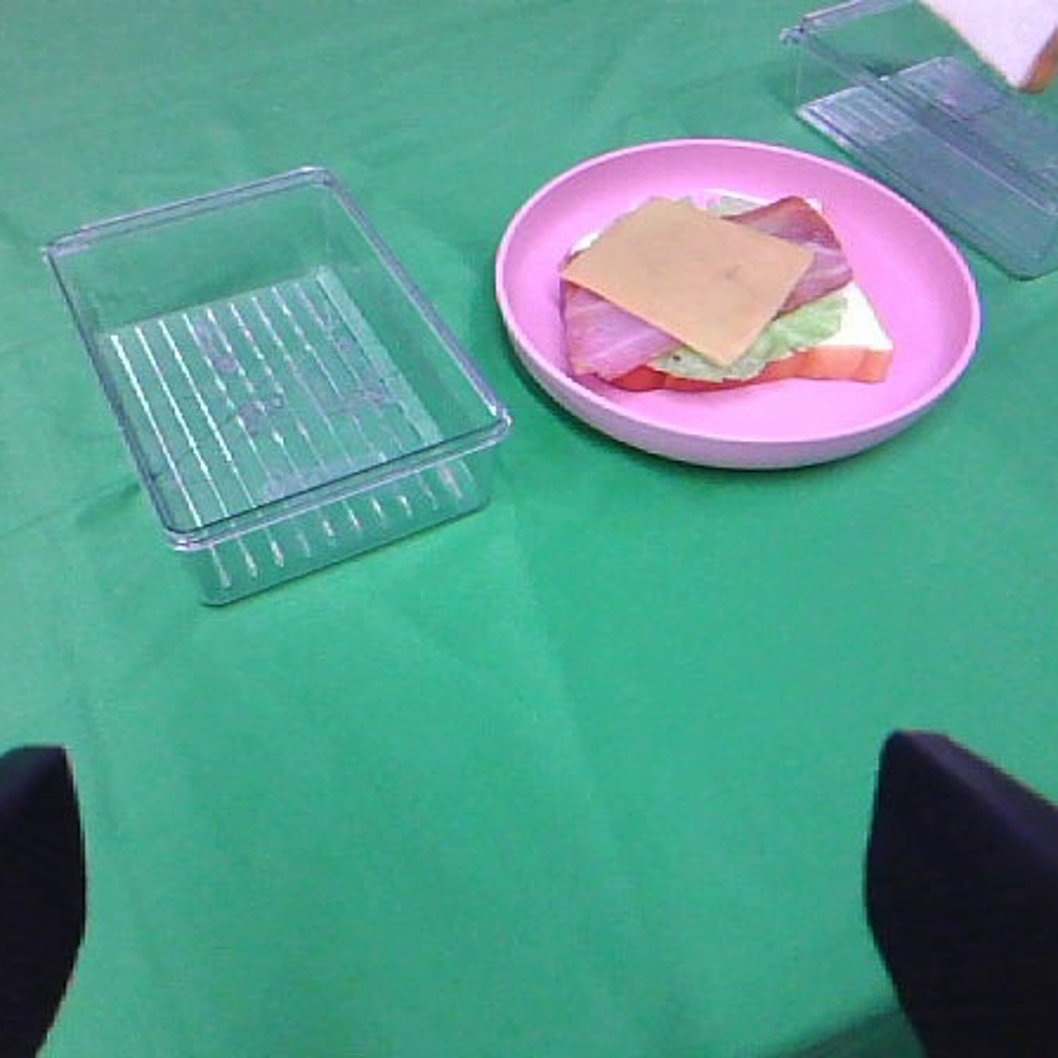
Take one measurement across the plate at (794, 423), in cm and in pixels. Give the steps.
Actual span ≈ 20.8 cm
Edge pixels: (499, 303), (978, 303)
Apparent span = 978 - 499 = 479 px
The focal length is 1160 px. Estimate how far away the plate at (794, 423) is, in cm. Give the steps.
Distance = focal length * actual span / apparent span = 1160 * 20.8 / 479 = 50.4 cm
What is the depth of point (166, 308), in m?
0.546
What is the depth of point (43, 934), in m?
0.110
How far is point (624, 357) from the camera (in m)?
0.489
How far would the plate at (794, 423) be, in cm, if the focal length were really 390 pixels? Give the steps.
Distance = focal length * actual span / apparent span = 390 * 20.8 / 479 = 16.9 cm
